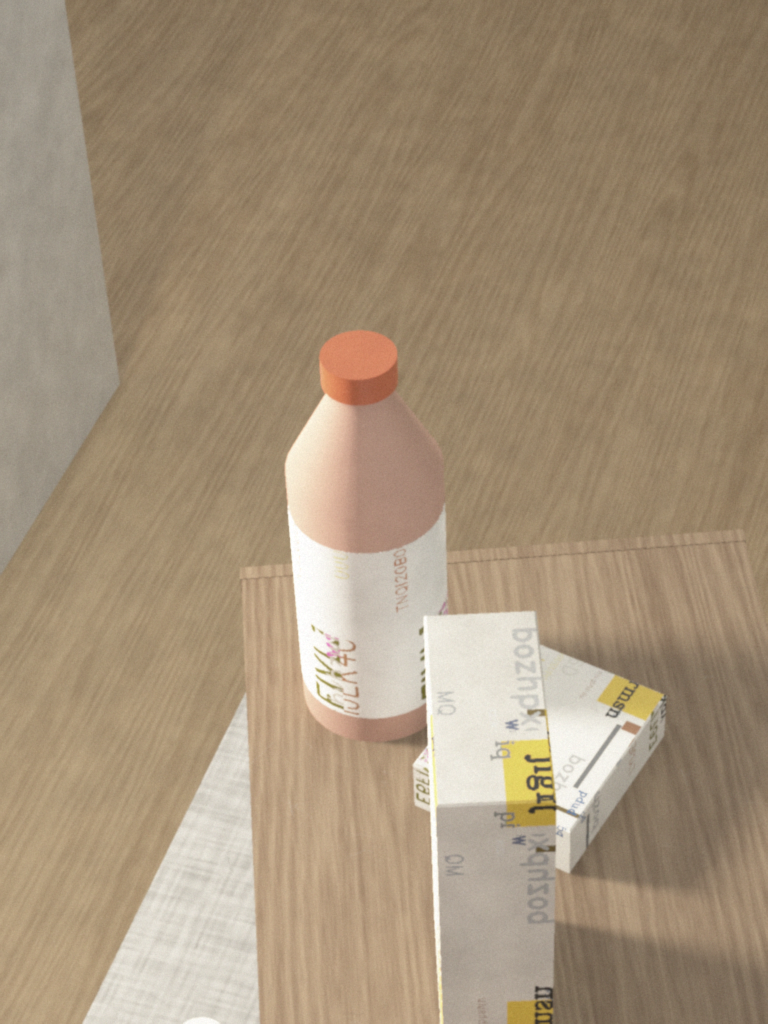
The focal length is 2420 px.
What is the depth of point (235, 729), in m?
1.747
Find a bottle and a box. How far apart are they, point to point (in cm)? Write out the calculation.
Bottle: at (366, 545), depth ≈ 95.7 cm
Box: at (491, 818), depth ≈ 78.8 cm
Offset across the image ≈ 9.6 cm
Depth offset = 95.7 - 78.8 = 16.9 cm
Straight-line distance = sqrt(offset across the image^2 + depth offset^2) = sqrt(9.6^2 + 16.9^2) = 19.4 cm
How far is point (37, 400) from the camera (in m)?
3.207
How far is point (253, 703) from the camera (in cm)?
105.6
